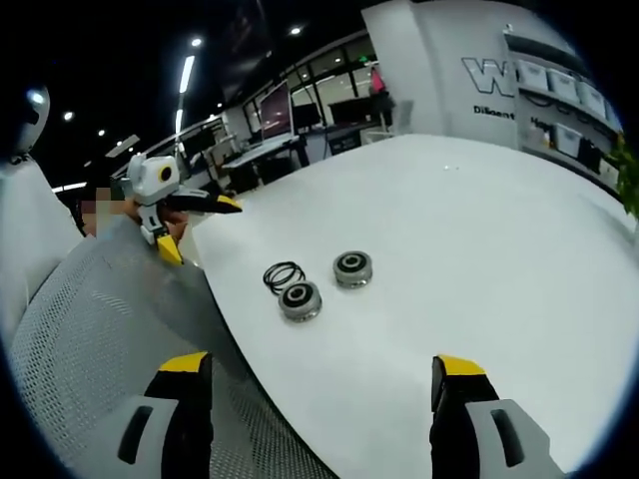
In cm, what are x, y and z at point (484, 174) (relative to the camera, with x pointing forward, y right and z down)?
(39.6, 41.6, -20.1)

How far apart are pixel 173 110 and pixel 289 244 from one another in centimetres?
506.3

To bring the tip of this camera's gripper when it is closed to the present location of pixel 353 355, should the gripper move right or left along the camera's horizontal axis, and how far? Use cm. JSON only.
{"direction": "right", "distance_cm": 2.2}

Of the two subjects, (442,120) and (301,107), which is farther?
(301,107)

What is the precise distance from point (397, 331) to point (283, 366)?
105mm

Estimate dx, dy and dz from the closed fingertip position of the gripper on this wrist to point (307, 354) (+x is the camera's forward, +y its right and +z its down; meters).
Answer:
(0.044, -0.018, 0.028)

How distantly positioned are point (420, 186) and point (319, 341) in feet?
1.218

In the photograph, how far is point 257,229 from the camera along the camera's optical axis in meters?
0.394

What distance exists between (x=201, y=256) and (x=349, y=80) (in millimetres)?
3841

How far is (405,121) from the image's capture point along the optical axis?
1869 millimetres

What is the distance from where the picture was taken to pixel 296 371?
6.22 inches

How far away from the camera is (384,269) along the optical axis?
23.1 cm

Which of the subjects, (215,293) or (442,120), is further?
(442,120)

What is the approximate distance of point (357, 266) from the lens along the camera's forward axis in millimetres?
216

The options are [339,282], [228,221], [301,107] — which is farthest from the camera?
[301,107]

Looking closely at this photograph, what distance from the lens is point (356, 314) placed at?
0.632ft

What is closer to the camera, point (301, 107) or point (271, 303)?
point (271, 303)

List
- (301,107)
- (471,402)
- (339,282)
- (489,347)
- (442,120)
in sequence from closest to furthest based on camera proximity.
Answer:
(471,402)
(489,347)
(339,282)
(442,120)
(301,107)

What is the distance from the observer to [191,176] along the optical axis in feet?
10.126

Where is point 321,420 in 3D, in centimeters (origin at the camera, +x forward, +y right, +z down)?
(11.9, 0.0, 12.4)

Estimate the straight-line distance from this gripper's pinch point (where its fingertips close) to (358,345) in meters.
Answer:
0.052

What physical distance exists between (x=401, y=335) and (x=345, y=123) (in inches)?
111.52

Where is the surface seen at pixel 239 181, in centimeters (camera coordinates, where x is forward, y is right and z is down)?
(334.7, -146.1, -124.9)

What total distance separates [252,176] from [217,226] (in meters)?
3.257

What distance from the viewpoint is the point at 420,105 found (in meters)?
1.621

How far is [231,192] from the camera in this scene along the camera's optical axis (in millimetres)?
3552

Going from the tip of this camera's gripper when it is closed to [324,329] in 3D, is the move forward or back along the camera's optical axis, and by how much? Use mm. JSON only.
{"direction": "forward", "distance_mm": 62}
